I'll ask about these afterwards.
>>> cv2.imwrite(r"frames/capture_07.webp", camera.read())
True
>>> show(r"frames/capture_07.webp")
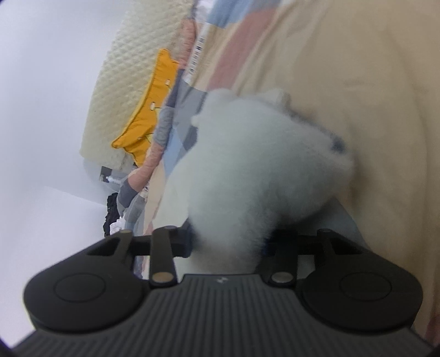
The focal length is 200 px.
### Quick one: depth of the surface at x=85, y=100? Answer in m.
1.095 meters

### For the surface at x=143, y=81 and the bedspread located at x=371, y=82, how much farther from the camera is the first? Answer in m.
0.939 meters

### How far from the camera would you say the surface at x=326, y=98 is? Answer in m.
0.159 meters

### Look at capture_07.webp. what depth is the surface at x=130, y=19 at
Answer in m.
0.839 meters

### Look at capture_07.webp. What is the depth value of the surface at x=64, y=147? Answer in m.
1.212 meters

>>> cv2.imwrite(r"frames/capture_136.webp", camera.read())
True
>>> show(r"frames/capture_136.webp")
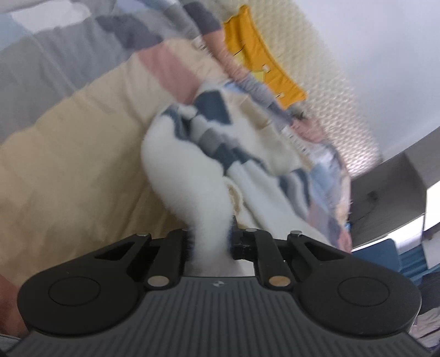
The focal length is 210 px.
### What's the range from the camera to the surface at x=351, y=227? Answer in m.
1.627 meters

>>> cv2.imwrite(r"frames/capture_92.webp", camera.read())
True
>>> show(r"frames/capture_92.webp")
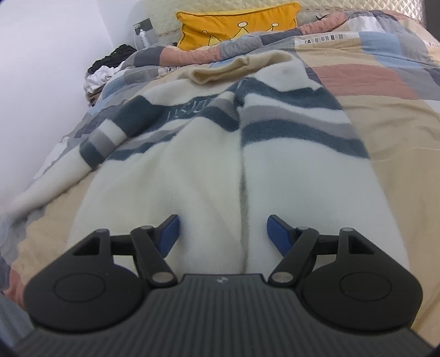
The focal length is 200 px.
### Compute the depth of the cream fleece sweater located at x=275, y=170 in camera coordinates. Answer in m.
0.193 meters

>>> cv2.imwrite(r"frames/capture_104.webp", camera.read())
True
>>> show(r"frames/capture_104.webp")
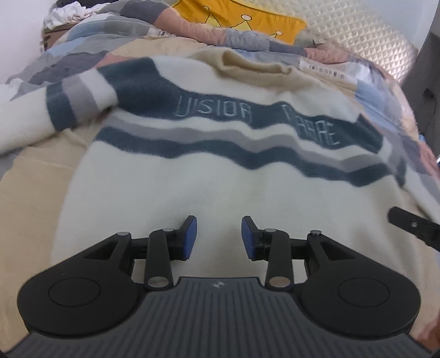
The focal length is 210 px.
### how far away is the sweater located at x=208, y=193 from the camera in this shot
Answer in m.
0.206 meters

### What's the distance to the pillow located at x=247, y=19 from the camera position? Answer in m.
0.751 meters

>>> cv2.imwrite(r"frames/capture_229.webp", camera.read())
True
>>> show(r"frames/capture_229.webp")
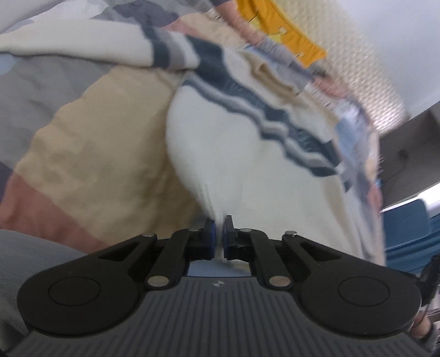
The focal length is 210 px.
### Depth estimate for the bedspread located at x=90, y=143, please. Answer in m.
0.234 meters

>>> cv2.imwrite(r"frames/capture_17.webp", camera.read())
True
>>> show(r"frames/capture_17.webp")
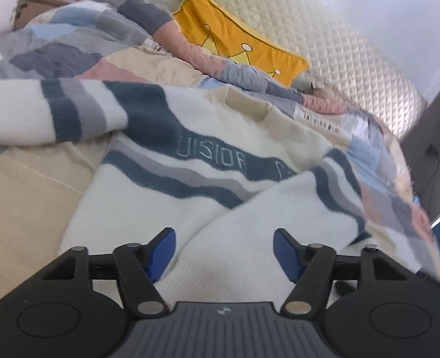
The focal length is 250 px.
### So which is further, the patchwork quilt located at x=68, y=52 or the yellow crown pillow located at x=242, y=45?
the yellow crown pillow

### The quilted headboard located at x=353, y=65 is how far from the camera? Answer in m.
1.094 meters

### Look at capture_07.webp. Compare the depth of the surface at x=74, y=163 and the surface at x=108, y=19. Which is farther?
the surface at x=74, y=163

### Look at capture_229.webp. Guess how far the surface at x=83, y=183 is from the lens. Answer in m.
0.210 meters

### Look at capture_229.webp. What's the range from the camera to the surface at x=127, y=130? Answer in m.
0.281 meters

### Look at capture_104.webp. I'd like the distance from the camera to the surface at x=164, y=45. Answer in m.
0.503 meters

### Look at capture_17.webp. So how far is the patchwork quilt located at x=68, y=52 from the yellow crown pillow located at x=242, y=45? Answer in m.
0.725 meters

